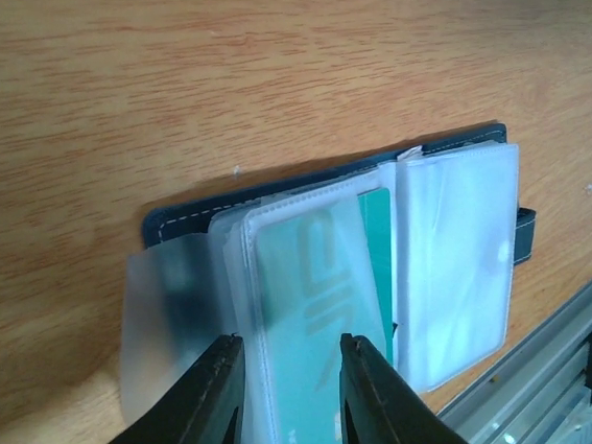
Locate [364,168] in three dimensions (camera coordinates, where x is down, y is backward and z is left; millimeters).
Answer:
(-17, -132, -22)

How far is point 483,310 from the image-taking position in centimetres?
17.7

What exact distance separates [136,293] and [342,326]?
61 millimetres

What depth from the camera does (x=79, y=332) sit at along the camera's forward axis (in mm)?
93

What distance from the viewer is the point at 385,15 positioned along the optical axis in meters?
0.13

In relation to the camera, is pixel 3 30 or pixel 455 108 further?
pixel 455 108

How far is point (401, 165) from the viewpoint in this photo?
0.453 feet

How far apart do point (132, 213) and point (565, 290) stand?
282 millimetres

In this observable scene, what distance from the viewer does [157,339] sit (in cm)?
10.3

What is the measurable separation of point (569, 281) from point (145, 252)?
280 mm

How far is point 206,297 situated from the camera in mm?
105

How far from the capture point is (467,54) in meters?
0.16

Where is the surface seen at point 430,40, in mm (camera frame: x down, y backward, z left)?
(-64, -142, -47)

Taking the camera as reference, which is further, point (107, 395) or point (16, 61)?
point (107, 395)

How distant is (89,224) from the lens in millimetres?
90

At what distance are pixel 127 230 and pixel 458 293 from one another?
12.8cm

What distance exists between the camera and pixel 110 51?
8.5cm

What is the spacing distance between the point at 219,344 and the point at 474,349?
0.14m

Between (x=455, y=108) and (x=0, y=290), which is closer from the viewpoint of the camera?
(x=0, y=290)

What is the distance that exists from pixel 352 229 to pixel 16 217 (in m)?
0.08

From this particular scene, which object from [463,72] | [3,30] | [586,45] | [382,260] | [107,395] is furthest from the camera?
[586,45]

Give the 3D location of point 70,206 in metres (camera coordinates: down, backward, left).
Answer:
(-0.003, -0.087, 0.048)

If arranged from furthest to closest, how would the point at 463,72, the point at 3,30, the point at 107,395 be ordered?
the point at 463,72 > the point at 107,395 > the point at 3,30
